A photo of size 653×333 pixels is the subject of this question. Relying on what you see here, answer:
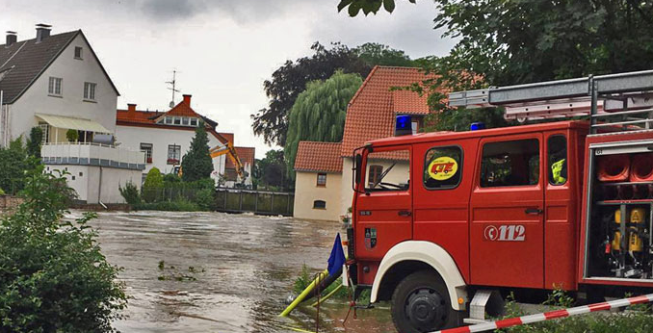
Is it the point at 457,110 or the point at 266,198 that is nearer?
the point at 457,110

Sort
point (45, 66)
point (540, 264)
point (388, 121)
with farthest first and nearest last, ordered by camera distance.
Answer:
1. point (45, 66)
2. point (388, 121)
3. point (540, 264)

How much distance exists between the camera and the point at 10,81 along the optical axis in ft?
182

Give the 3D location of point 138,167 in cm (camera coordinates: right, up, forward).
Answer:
(-1142, -9, 5193)

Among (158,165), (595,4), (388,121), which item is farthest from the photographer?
(158,165)

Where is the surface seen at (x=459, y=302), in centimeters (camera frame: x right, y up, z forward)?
(140, -143, 916)

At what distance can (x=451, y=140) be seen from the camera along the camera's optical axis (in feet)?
32.0

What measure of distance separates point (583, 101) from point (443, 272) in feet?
7.83

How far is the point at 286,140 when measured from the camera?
6121 cm

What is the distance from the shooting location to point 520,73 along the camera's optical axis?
46.9 feet

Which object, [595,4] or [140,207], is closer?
[595,4]

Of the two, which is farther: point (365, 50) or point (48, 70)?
point (365, 50)

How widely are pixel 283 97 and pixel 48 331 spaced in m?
57.6

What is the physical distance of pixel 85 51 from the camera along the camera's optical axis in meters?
57.3

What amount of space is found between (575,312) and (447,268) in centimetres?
228

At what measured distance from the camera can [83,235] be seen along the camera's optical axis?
366 inches

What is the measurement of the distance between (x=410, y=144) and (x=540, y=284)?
221 cm

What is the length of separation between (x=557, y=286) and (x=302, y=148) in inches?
1672

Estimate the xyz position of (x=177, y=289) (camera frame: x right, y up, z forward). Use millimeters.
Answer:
(-2382, -1967, 13734)

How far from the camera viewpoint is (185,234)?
90.3 ft

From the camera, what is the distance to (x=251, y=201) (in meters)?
55.5

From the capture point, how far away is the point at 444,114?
16497 mm

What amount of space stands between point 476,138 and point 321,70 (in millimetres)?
55529
